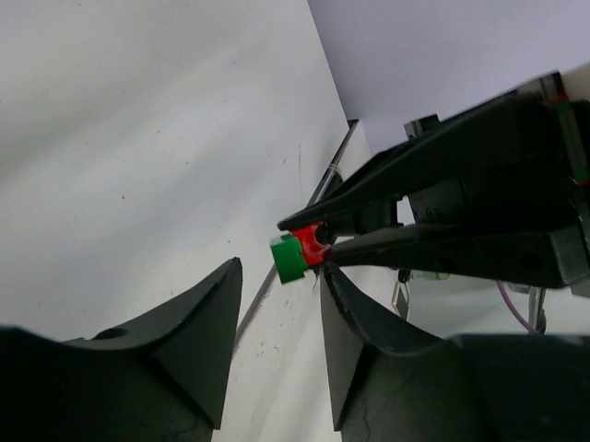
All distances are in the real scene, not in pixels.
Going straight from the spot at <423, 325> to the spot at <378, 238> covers 1.363m.
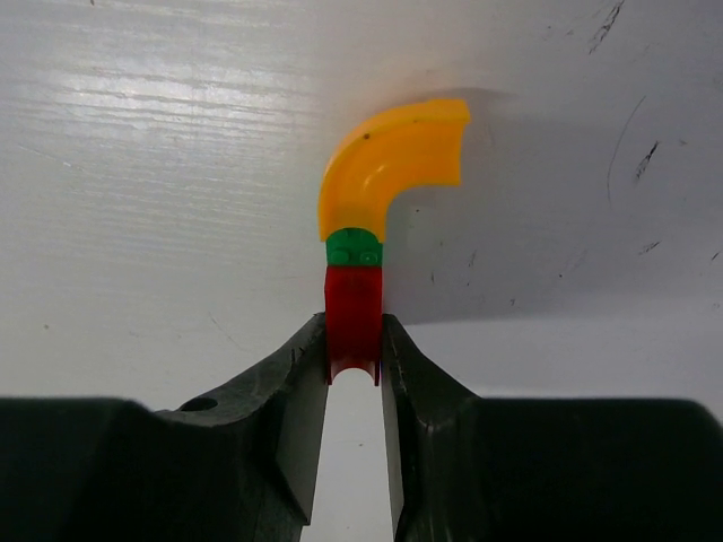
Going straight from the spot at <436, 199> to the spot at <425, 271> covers 0.026m.
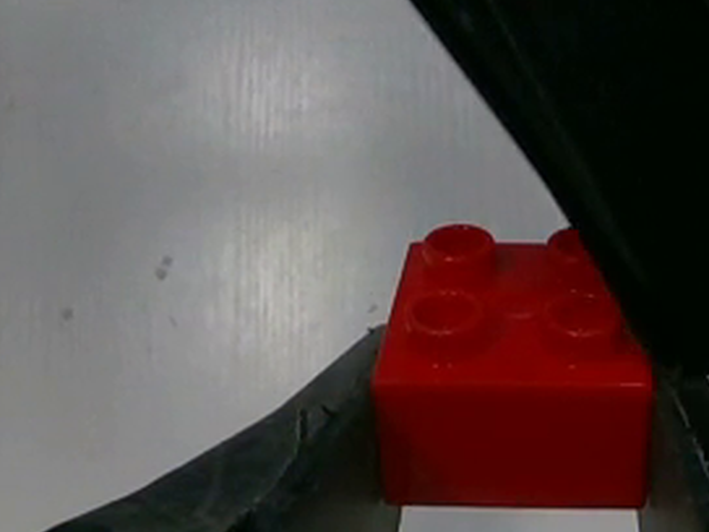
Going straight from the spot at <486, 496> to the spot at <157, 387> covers 0.303m.
